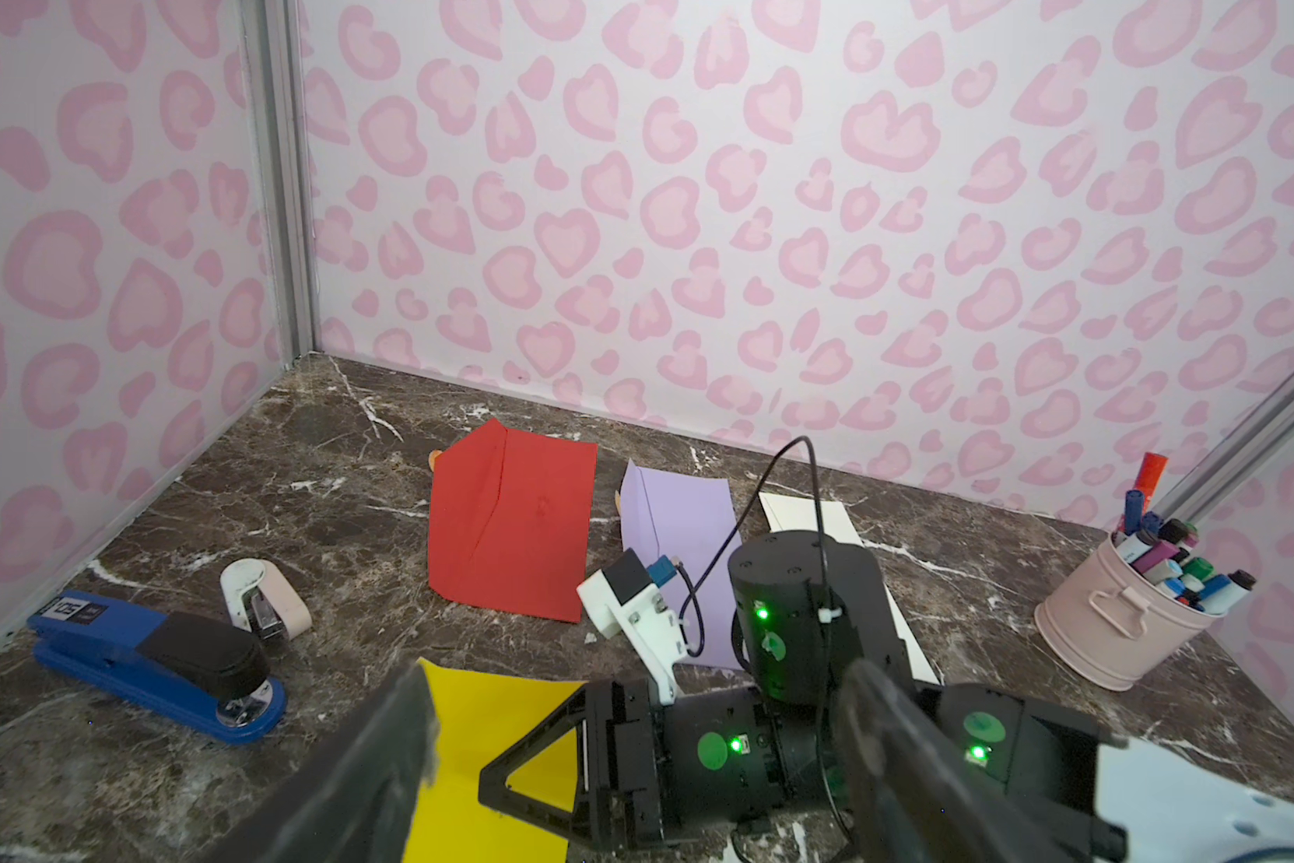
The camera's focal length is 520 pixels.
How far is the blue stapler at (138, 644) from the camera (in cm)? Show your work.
Physical size ≈ 14.9 cm
Edge pixels: (46, 606), (284, 706)
Apparent size = √((284 - 46)² + (706 - 606)²) = 258 px
Depth = focal length × physical size / apparent size = 520 × 14.9 / 258 = 30.0 cm
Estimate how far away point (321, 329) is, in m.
0.657
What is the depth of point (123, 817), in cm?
27.8
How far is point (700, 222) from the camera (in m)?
0.579
